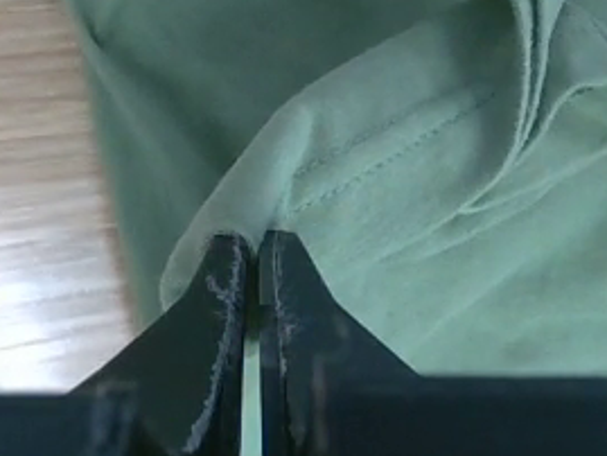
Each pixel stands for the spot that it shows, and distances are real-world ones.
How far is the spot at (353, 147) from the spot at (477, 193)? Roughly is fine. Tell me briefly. ~0.03 m
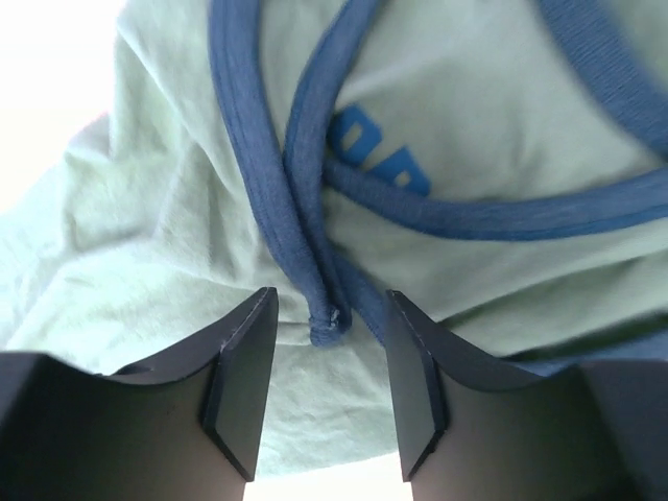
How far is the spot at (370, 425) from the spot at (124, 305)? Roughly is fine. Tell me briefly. ~0.14 m
